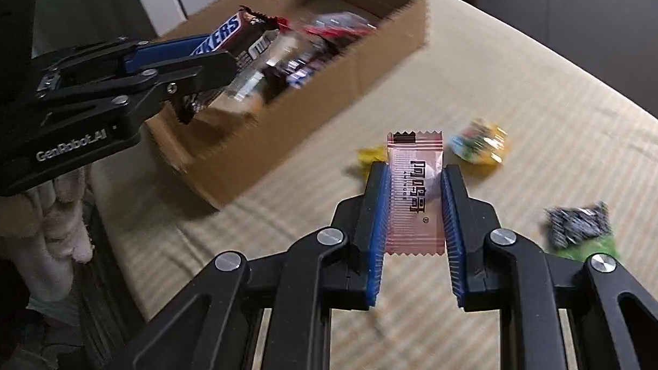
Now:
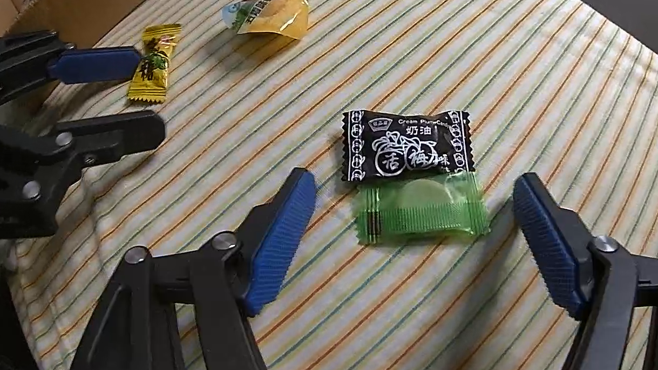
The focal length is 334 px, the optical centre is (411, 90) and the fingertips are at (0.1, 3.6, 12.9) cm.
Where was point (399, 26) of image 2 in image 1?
[559, 151]
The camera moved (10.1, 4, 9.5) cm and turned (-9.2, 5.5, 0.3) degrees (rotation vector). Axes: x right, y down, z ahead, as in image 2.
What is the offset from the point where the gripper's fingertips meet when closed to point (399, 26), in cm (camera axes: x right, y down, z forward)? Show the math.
In image 1: (559, 151)
Lens distortion: too large to triangulate
Depth ~ 16.7 cm
Right of the camera = (x - centre x) * depth / focal length = (399 - 411) * 16.7 / 334 = -0.6 cm
Down from the camera = (y - centre y) * depth / focal length = (26 - 90) * 16.7 / 334 = -3.2 cm
From the fingertips = (right, down, depth) - fingertips = (-0.6, -3.2, 16.7) - (0.1, 3.6, 12.9) = (-0.7, -6.8, 3.8) cm
If I closed now, would that point be between the fingertips? no
